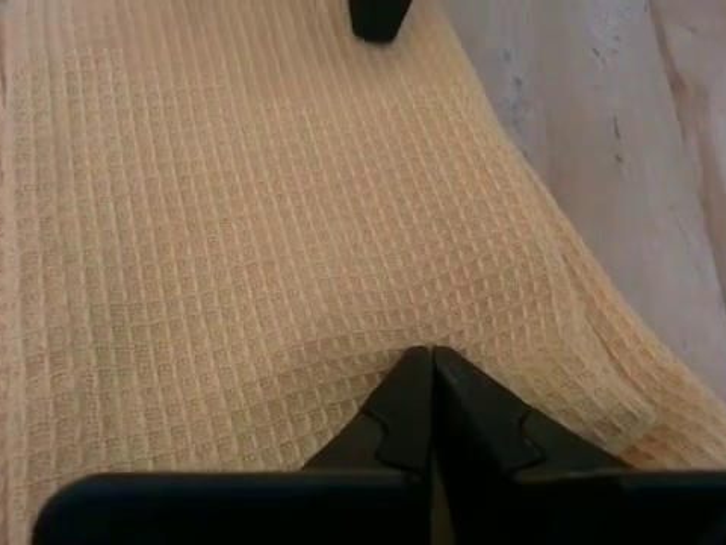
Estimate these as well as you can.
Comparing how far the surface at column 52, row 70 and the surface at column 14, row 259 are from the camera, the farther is the surface at column 52, row 70.
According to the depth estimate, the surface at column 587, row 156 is 0.142 m from the camera.
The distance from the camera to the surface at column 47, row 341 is 0.106 m.
